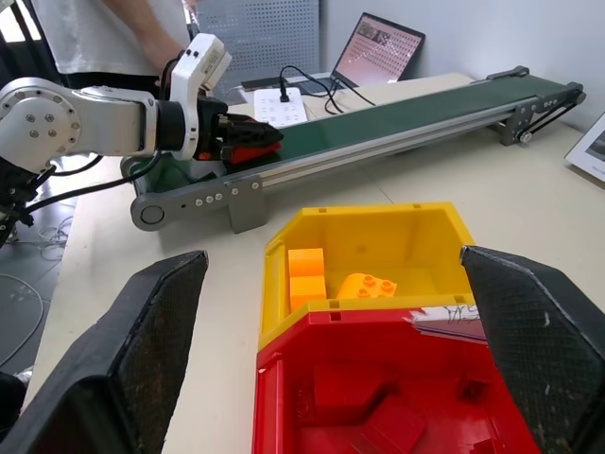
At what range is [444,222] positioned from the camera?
1.092 feet

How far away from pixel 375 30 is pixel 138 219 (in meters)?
1.257

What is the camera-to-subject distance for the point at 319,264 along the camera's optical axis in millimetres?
333

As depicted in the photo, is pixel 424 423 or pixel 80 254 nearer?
pixel 424 423

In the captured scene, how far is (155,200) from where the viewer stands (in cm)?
36.8

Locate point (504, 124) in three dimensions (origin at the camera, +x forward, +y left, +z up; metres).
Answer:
(0.598, -0.337, 0.165)

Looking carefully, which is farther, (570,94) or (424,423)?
(570,94)

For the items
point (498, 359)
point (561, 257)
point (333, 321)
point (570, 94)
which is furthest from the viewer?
point (570, 94)

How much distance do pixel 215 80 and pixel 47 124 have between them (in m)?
0.158

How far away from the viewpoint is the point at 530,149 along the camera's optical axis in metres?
0.599

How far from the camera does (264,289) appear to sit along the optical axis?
1.057 feet

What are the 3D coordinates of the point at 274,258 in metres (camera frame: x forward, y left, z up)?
(0.348, 0.021, -0.030)

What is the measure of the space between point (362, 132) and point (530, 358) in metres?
0.442

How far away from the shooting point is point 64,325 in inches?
13.72

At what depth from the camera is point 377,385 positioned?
0.829 feet

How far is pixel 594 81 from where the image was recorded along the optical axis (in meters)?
0.630

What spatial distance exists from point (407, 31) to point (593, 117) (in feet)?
2.169

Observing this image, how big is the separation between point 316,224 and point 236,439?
0.183 meters

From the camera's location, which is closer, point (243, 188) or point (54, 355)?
point (54, 355)

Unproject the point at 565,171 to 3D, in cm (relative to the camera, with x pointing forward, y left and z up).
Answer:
(54.9, -40.2, 8.2)

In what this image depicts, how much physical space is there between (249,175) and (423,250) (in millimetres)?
198

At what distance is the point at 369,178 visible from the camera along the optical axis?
0.531 meters

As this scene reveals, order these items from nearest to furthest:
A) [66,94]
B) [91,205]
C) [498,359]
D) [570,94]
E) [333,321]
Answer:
[498,359] < [333,321] < [66,94] < [91,205] < [570,94]
